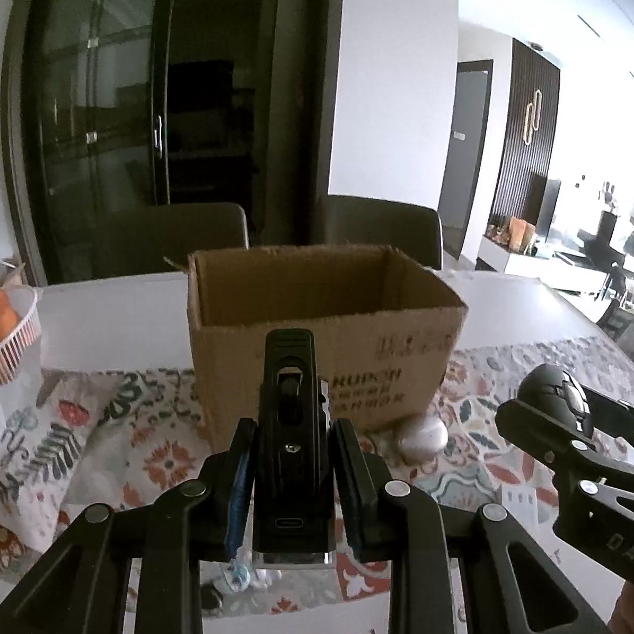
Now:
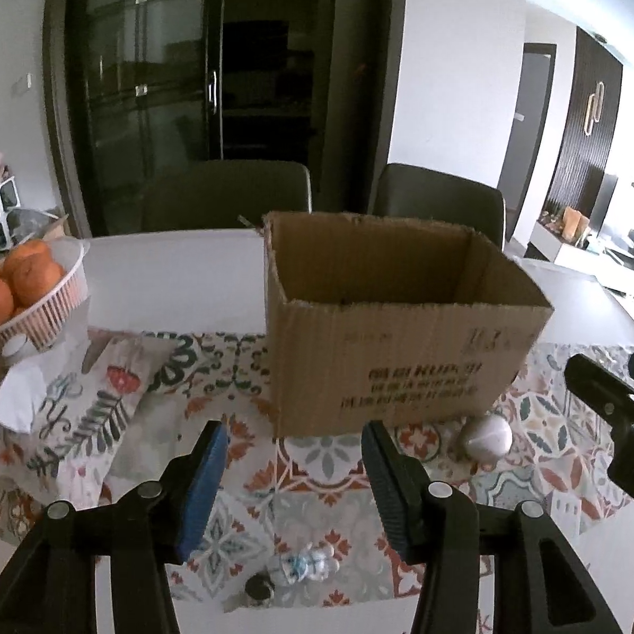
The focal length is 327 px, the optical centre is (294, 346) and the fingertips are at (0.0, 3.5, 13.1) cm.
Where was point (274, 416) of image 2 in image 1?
[210, 439]
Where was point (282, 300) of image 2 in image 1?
[196, 327]
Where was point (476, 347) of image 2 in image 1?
[390, 354]
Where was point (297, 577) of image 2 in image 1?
[240, 584]
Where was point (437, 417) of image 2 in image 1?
[369, 428]
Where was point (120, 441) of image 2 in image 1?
[73, 469]
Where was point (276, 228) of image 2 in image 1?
[202, 265]
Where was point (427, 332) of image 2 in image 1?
[334, 344]
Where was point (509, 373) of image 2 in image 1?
[435, 376]
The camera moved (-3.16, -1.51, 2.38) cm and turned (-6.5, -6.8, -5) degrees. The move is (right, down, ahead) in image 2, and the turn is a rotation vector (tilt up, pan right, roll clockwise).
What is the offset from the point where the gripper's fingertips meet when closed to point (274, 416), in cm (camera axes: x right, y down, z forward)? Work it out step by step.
Match in image 1: (210, 439)
Lens distortion: too large to triangulate
Estimated depth ≈ 26.6 cm
Right of the camera = (x − centre x) × depth ÷ focal length = (274 − 294) × 26.6 ÷ 327 = -1.6 cm
Down from the camera = (y − centre y) × depth ÷ focal length = (416 − 346) × 26.6 ÷ 327 = 5.7 cm
Offset = (right, down, depth) − fingertips = (-1.6, 5.7, 26.6) − (0.0, 3.5, 13.1) = (-1.6, 2.2, 13.5) cm
Would closing now pinch that exact spot? no
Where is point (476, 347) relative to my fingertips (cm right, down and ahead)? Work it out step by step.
Match in image 1: (390, 354)
Lens distortion: too large to triangulate
Estimated depth ≈ 22.3 cm
Right of the camera ≈ 14.0 cm
Down from the camera ≈ 0.1 cm
Offset = (right, down, depth) − fingertips = (14.0, 0.1, 22.3) − (0.0, 3.5, 13.1) = (14.0, -3.4, 9.2) cm
Would closing now pinch that exact spot? no
